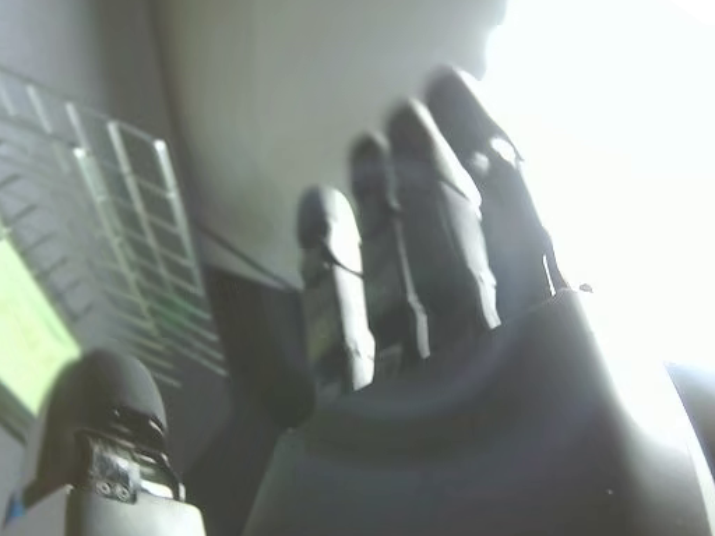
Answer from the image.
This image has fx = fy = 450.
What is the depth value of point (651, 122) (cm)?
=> ~31.7 centimeters
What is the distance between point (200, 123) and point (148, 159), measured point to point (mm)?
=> ~55 millimeters
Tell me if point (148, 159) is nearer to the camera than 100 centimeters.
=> yes
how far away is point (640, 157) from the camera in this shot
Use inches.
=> ~13.2 inches
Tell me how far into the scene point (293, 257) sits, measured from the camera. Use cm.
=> ~49.2 centimeters
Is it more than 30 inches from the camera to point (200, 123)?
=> no
